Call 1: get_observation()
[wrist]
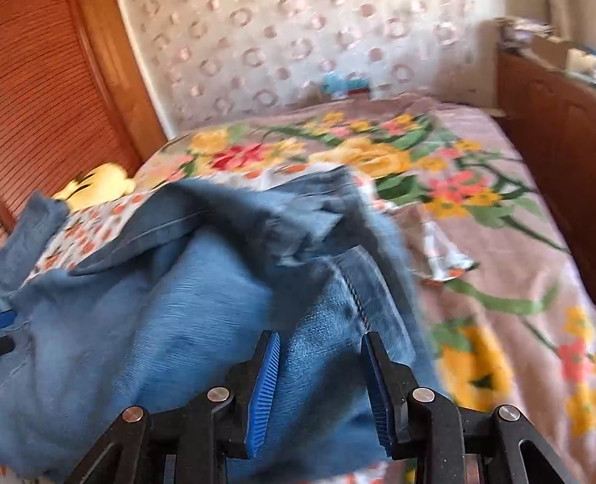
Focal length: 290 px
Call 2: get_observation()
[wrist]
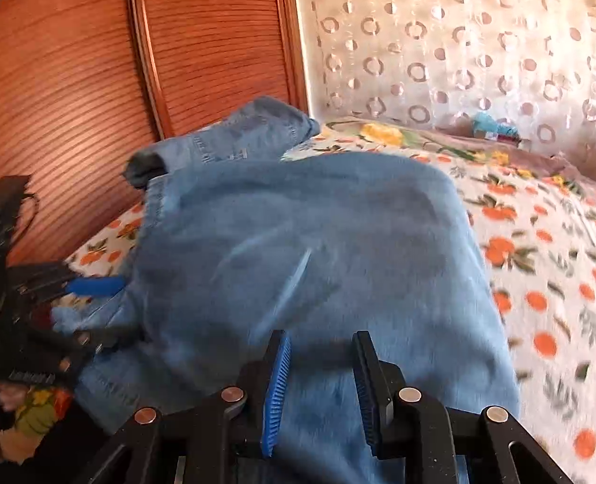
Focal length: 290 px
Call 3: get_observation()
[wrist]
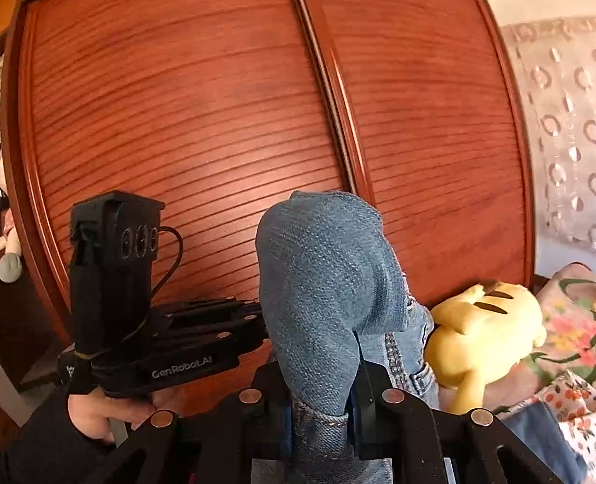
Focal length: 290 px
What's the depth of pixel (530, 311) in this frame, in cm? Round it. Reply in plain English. Looks like 67 cm.
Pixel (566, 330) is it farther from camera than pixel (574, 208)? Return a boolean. false
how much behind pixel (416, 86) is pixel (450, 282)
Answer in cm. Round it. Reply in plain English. About 11 cm further away.
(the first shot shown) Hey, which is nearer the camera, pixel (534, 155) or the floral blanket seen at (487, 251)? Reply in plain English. It's the floral blanket seen at (487, 251).
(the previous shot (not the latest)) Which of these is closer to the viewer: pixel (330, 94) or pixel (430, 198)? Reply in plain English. Pixel (430, 198) is in front.
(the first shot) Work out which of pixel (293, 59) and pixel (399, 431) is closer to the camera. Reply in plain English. Pixel (399, 431) is closer.
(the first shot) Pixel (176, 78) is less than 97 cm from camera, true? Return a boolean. false
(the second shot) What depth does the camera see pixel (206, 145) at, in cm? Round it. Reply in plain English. About 40 cm.
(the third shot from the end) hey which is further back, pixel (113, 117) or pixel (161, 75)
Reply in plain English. Looks like pixel (161, 75).
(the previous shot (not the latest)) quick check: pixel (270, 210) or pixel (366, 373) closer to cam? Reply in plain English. That's pixel (366, 373).
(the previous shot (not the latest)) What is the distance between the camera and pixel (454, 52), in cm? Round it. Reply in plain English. Depth: 148 cm.
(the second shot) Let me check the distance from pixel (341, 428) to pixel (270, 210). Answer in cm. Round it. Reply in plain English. Around 17 cm.
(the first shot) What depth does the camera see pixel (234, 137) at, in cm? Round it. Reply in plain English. 122 cm or so.
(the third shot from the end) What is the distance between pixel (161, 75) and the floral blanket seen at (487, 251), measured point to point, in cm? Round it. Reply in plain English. It comes to 236 cm.
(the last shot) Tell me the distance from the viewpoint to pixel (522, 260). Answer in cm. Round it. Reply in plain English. 100 cm.
